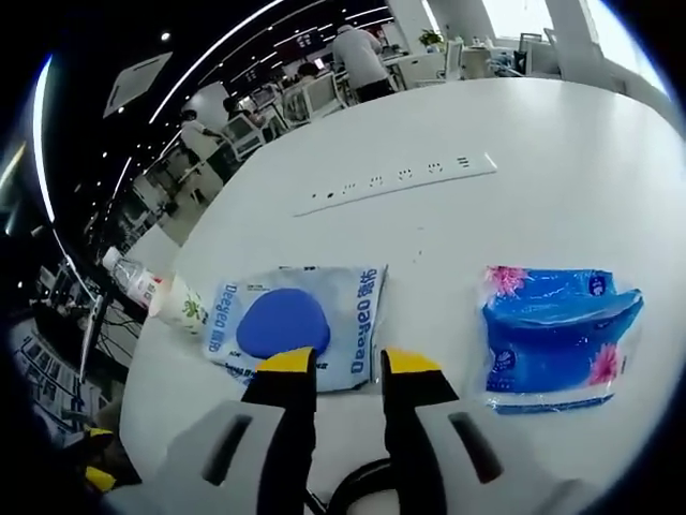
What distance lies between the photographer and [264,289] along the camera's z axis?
23.9 cm

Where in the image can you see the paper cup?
[179,305]

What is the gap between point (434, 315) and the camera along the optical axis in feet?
0.518

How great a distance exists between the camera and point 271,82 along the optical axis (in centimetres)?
239.4

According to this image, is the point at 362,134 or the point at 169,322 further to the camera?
the point at 362,134

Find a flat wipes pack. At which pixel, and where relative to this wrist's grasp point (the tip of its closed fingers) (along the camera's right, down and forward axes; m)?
(295,322), offset (-0.058, 0.006, 0.065)

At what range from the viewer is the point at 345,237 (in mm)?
255

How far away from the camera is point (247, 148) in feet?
7.896

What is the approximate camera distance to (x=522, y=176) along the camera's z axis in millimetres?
197

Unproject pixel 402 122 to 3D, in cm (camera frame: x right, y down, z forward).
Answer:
(11.8, -27.9, 41.5)

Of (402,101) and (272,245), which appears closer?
(272,245)

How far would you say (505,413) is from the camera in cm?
9.0

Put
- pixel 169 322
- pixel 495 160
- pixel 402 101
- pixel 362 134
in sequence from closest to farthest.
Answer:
pixel 169 322, pixel 495 160, pixel 362 134, pixel 402 101

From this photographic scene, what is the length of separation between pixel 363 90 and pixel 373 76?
21.9 cm

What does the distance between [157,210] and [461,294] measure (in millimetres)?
5898

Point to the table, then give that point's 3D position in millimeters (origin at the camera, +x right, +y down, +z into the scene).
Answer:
[450,225], at (101, -27, 203)

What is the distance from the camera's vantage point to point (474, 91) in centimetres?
42.9

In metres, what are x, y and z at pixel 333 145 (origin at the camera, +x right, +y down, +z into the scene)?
(-0.030, -0.246, 0.472)

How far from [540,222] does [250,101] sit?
3705mm

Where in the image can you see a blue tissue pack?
(557,338)

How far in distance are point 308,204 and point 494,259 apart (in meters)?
0.268
